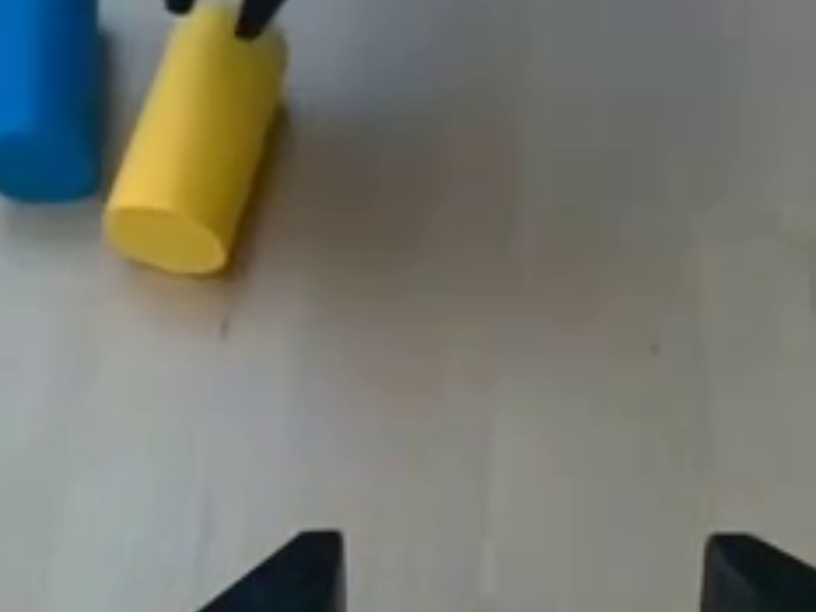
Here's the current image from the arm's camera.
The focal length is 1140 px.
Which side edge of the frame is the yellow cylinder at (x=215, y=92) closest to: right or left?
1. left
2. right
1
Which way would a fan aimed from the blue cylinder at (x=36, y=117) at the yellow cylinder at (x=215, y=92) push the air, left or right as seen by the camera?
1. left
2. right
2
